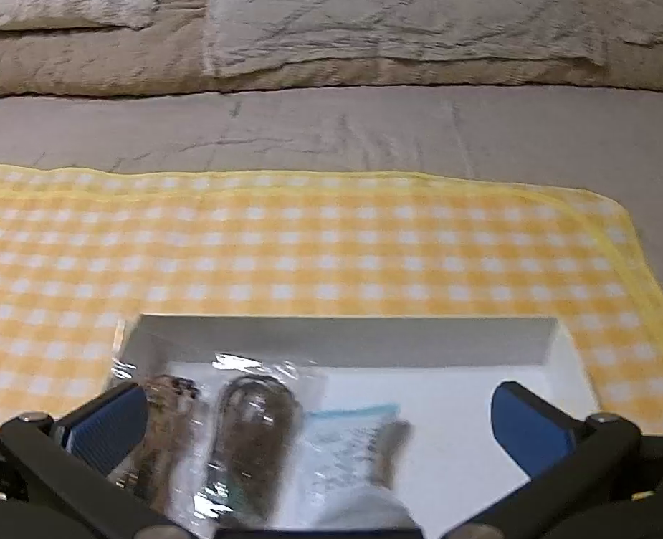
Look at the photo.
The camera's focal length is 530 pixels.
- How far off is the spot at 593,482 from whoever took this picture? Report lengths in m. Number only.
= 0.067
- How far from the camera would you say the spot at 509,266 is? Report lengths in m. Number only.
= 0.488
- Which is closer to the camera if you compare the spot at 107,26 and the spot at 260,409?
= spot at 260,409
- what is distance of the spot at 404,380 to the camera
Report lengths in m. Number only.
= 0.385
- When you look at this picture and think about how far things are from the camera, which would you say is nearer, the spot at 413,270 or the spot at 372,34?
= spot at 413,270
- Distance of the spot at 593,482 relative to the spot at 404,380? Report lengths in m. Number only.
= 0.322
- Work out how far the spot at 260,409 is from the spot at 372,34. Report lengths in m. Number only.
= 0.670
